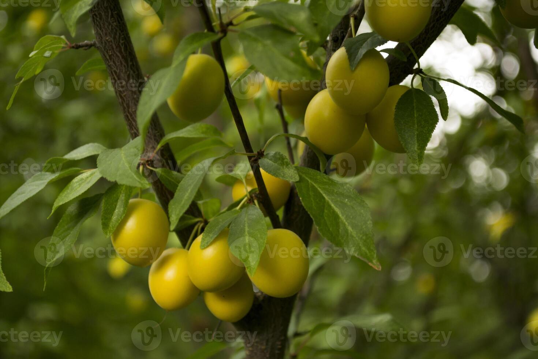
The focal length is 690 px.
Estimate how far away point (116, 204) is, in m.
0.350
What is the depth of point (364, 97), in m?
0.325
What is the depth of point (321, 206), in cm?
32.6
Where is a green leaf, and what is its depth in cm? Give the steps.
Pixel: (168, 78)
Edge pixels: (138, 124), (201, 32)
Apparent size = √((201 − 138)² + (124 − 32)²) = 112 px
True size ≈ 4.5 cm
Distance from the camera = focal length × true size / apparent size = 690 × 4.5 / 112 = 27.7 cm
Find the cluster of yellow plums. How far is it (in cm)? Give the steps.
Pixel: (207, 263)
Edge pixels: (113, 246), (304, 281)
Apparent size = √((304 − 113)² + (281 − 246)²) = 194 px
True size ≈ 10.0 cm
Distance from the camera = focal length × true size / apparent size = 690 × 10.0 / 194 = 35.6 cm
